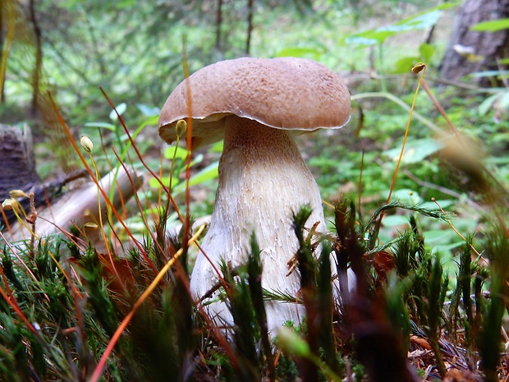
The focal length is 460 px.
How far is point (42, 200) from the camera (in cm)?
25.0
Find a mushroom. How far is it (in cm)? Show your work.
Location: (257, 163)
Edges: (264, 60), (269, 329)
Span in the image = √((269 - 264)² + (329 - 60)²) = 269 px
Real span ≈ 10.3 cm
Depth = focal length · real span / span in the image = 460 · 10.3 / 269 = 17.6 cm
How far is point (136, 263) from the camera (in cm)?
16.2
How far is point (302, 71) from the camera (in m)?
0.17
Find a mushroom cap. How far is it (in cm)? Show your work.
Location: (257, 97)
Edges: (163, 107), (347, 90)
Span in the image = √((347 - 163)² + (107 - 90)²) = 185 px
Real span ≈ 6.6 cm
Depth = focal length · real span / span in the image = 460 · 6.6 / 185 = 16.4 cm
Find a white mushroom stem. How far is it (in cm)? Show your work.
Location: (259, 211)
Edges: (264, 126), (269, 329)
Span in the image = √((269 - 264)² + (329 - 126)²) = 203 px
Real span ≈ 8.1 cm
Depth = focal length · real span / span in the image = 460 · 8.1 / 203 = 18.4 cm
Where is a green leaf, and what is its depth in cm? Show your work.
Location: (396, 28)
Edges: (347, 43), (441, 14)
Span in the image = √((441 - 347)² + (43 - 14)²) = 98 px
Real span ≈ 6.2 cm
Depth = focal length · real span / span in the image = 460 · 6.2 / 98 = 29.1 cm
